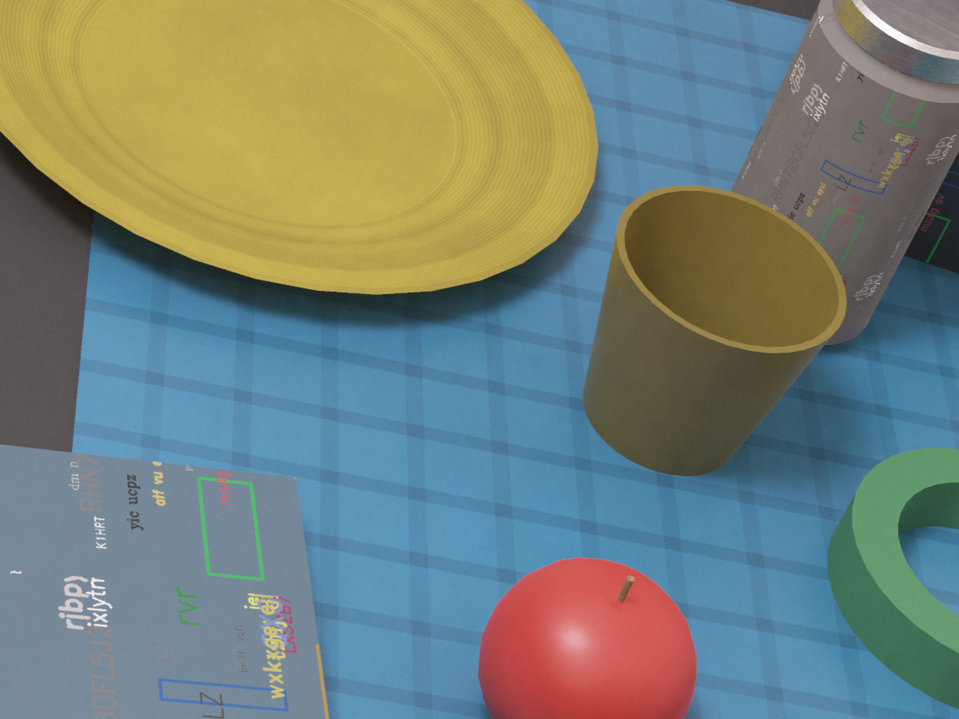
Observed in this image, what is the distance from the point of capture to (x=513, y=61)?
1249mm

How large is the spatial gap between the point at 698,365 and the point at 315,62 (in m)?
0.246

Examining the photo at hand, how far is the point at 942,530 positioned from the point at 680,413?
0.123 meters

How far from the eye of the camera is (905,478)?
111.6 centimetres

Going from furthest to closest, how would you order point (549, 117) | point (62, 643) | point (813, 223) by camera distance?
point (549, 117), point (813, 223), point (62, 643)

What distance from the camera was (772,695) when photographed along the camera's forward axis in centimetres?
104.8

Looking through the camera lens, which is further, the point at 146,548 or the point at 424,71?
the point at 424,71

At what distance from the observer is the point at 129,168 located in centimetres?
113.5

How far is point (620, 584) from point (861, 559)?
14.0cm

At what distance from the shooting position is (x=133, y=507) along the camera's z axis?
987 millimetres

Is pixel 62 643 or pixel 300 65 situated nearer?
pixel 62 643

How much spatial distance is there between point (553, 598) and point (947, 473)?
0.224 metres

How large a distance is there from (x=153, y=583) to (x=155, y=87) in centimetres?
27.9

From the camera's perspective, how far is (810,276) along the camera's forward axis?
1114 mm

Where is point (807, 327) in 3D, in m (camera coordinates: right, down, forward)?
(0.120, -0.012, 1.110)

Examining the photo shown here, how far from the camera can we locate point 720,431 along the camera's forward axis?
109.6 cm

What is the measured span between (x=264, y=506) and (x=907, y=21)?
0.300m

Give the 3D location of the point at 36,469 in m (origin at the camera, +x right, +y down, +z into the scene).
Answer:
(-0.144, 0.036, 0.987)

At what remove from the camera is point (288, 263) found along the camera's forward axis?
111.1cm

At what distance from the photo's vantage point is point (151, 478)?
99.9 centimetres

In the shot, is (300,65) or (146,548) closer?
(146,548)

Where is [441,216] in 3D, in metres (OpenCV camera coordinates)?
(-0.015, -0.055, 1.170)

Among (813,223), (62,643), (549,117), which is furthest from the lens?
(549,117)
